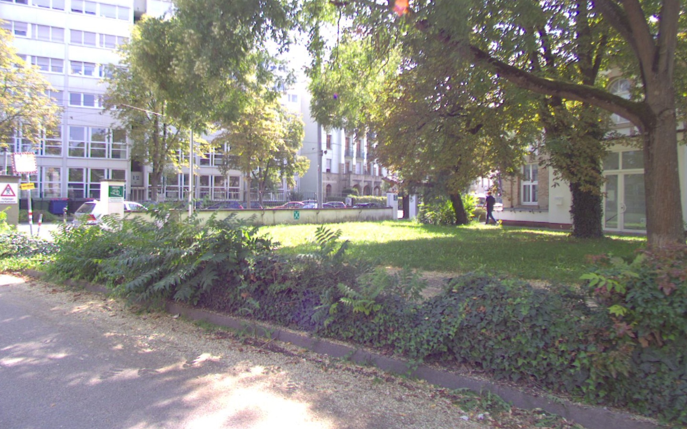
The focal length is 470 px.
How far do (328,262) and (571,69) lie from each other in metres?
8.07

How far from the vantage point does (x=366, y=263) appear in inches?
360

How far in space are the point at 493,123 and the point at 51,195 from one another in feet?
133

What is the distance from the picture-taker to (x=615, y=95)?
8344mm

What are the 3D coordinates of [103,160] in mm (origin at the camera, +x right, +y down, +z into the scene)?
(-22366, -4901, 42048)

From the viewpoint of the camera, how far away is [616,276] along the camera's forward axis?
7415 mm

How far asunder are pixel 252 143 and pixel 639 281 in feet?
67.0

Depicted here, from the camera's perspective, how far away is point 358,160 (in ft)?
241

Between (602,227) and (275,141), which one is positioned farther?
(275,141)

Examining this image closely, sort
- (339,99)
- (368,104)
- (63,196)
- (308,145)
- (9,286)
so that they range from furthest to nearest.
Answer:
(308,145) → (63,196) → (368,104) → (339,99) → (9,286)

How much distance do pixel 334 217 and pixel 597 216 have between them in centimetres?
1195

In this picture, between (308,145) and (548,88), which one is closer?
(548,88)

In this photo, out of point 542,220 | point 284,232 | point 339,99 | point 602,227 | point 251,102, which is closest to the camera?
point 251,102

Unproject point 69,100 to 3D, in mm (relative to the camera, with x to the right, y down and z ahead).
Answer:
(-24810, -9946, 40213)

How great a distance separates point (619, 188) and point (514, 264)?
549 inches

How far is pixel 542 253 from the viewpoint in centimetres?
991

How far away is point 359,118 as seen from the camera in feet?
49.5

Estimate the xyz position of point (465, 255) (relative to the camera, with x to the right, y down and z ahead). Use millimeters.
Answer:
(2522, 809, 10258)

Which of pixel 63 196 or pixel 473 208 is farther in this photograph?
pixel 63 196

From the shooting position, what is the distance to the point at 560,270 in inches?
314

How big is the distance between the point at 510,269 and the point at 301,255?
13.9 ft

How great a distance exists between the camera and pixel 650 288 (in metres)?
6.71

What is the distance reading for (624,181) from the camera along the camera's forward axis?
20105mm
